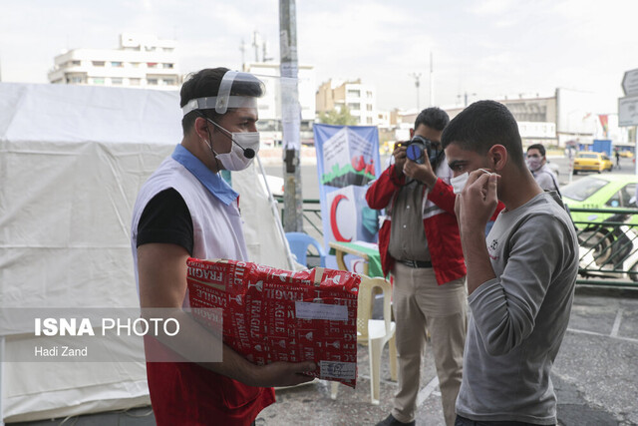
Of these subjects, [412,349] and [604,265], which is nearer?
[412,349]

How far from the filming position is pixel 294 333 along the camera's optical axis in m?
1.39

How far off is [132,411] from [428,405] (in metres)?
2.20

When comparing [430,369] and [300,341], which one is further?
[430,369]

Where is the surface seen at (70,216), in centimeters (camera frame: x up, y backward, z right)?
(-3, -367, -179)

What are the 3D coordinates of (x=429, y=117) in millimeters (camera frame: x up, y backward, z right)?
(612, -3256, 704)

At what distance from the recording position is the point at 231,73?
1.80m

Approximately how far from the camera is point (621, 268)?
7398 mm

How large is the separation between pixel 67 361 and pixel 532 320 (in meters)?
3.35

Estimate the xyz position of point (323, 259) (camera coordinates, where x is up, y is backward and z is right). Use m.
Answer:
(-0.59, -6.43, 0.06)

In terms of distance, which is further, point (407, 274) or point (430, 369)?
point (430, 369)

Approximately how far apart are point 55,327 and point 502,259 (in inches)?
127

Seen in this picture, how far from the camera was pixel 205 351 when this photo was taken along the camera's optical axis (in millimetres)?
1502

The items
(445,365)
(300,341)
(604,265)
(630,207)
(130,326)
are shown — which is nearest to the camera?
(300,341)

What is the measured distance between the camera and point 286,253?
4.40 meters

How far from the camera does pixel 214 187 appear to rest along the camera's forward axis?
1.74 m

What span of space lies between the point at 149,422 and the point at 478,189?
3.10m

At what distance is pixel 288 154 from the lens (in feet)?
18.6

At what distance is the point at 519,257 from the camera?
4.74ft

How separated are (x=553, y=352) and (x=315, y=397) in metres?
2.64

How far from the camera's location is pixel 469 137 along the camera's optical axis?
1.63 metres

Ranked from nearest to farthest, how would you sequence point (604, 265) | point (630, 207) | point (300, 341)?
1. point (300, 341)
2. point (604, 265)
3. point (630, 207)

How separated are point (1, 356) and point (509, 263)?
11.2 ft
